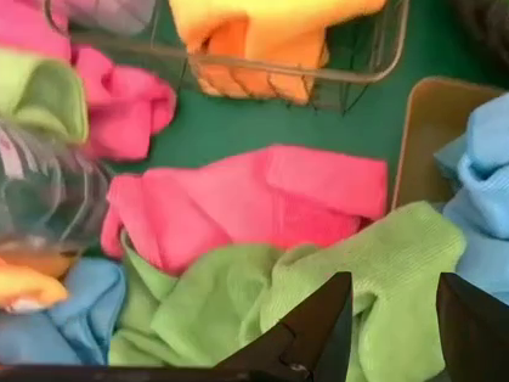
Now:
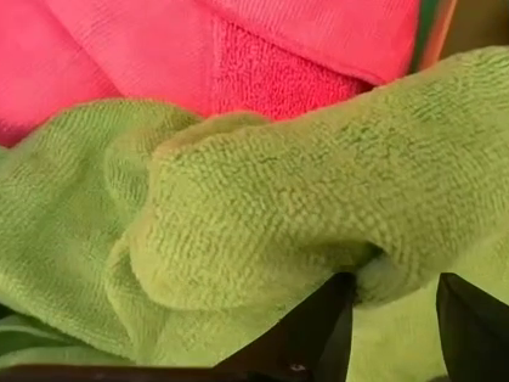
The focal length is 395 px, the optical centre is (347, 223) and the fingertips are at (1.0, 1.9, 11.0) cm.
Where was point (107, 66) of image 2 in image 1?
[226, 227]
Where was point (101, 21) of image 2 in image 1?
[223, 205]
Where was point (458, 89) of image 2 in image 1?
[397, 226]
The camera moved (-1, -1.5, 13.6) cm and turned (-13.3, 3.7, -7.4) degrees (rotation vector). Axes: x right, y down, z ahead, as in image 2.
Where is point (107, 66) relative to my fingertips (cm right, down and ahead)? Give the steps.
In image 1: (226, 227)
Lens distortion: small
Without the rotation = (226, 227) rotated by (13.3, -3.7, 7.4) degrees = (200, 115)
Shift in x = 200 - 107 = 93 px
Pixels from centre = 200 - 347 = -147 px
Depth = (focal length * move right - pixels from centre * move ahead) / shift = (395 * (-1) - (-147) * 13.6) / 93 = (-395 - (-1999.2)) / 93 = 1604.2 / 93 = 17.2 cm
Right of the camera ~ -10.6 cm
Down from the camera ~ -6.9 cm
From the fingertips = (right, down, depth) - fingertips = (-10.6, -6.9, 17.2) - (1.0, 1.9, 11.0) = (-11.6, -8.8, 6.2) cm
Between the fingers? no
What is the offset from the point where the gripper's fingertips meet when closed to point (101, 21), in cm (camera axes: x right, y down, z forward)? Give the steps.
In image 1: (223, 205)
Lens distortion: small
Without the rotation = (223, 205) rotated by (13.3, -3.7, 7.4) degrees = (198, 90)
Shift in x = 198 - 101 = 97 px
Pixels from centre = 198 - 347 = -149 px
Depth = (focal length * move right - pixels from centre * move ahead) / shift = (395 * (-1) - (-149) * 13.6) / 97 = (-395 - (-2026.4)) / 97 = 1631.4 / 97 = 16.8 cm
Right of the camera ~ -10.6 cm
Down from the camera ~ -8.7 cm
From the fingertips = (right, down, depth) - fingertips = (-10.6, -8.7, 16.8) - (1.0, 1.9, 11.0) = (-11.6, -10.6, 5.8) cm
Between the fingers? no
